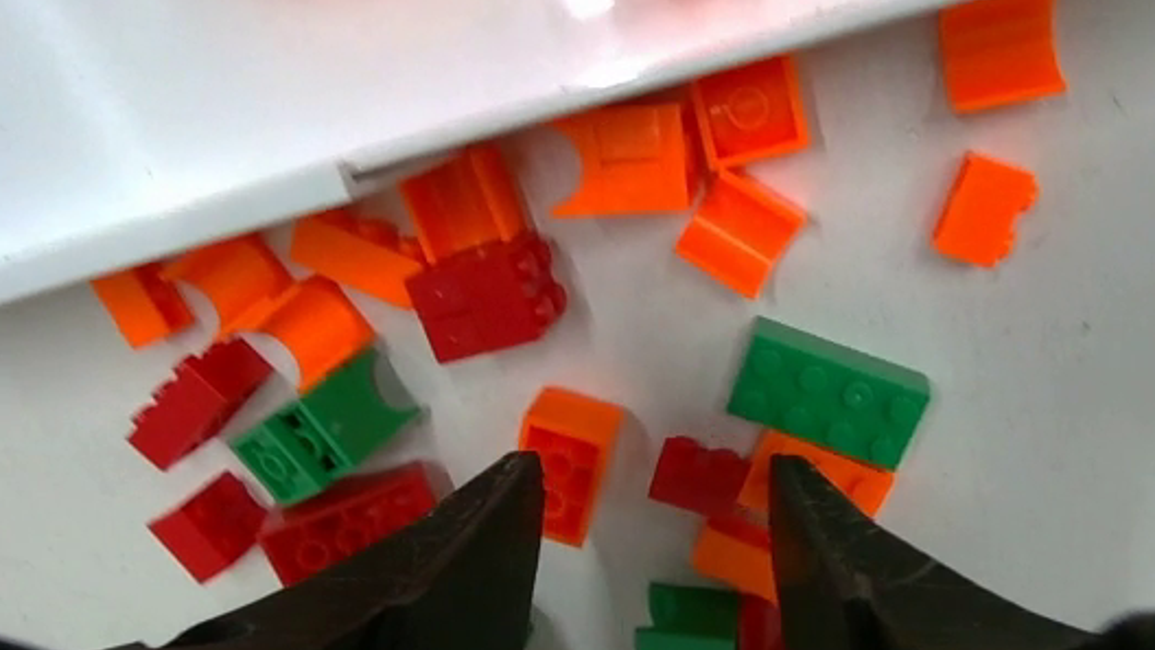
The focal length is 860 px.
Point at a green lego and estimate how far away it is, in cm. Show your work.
Position in the image: (810, 388)
Opposite edges: (743, 364), (916, 426)
Apparent size = sqrt((916 - 743)**2 + (426 - 364)**2) = 184 px
Physical size ~ 3.1 cm
Depth = focal length * physical size / apparent size = 860 * 3.1 / 184 = 14.5 cm
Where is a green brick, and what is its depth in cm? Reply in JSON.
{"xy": [687, 642], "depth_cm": 16.2}
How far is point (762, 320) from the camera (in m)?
0.149
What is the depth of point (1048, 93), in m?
0.123
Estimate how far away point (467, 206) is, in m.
0.143
